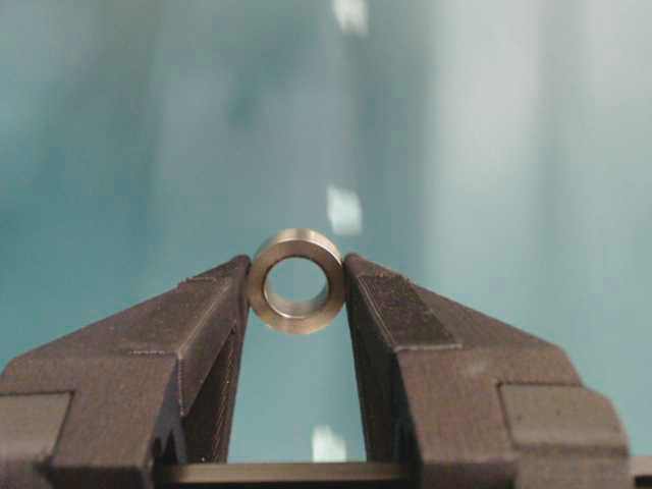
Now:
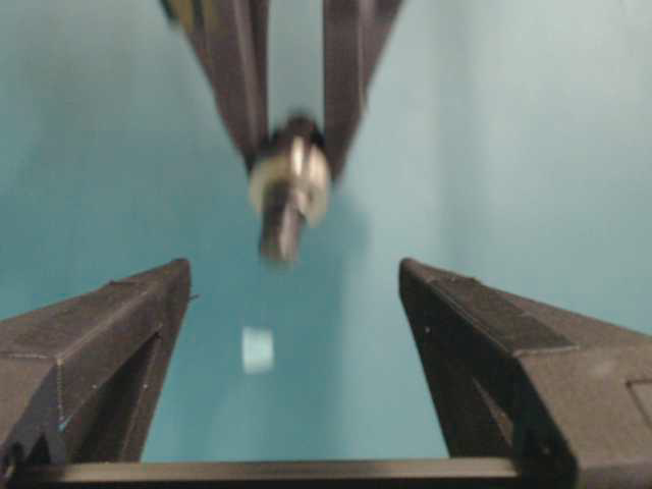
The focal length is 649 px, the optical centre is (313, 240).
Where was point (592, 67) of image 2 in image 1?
out of view
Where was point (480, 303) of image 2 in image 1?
on the gripper
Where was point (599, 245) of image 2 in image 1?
out of view
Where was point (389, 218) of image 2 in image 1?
[493, 92]
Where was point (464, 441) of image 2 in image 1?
on the gripper
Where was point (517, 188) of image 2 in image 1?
[622, 79]
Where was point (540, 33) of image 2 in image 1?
out of view
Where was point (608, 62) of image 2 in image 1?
out of view
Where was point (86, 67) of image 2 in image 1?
out of view
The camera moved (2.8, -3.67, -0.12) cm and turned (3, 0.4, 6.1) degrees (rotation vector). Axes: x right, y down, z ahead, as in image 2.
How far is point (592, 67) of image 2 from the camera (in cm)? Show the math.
In image 1: out of view, so can't triangulate
Estimated depth ≈ 24.4 cm
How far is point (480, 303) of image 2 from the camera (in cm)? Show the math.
In image 1: it moves with the camera, so can't triangulate
Estimated depth ≈ 10.4 cm
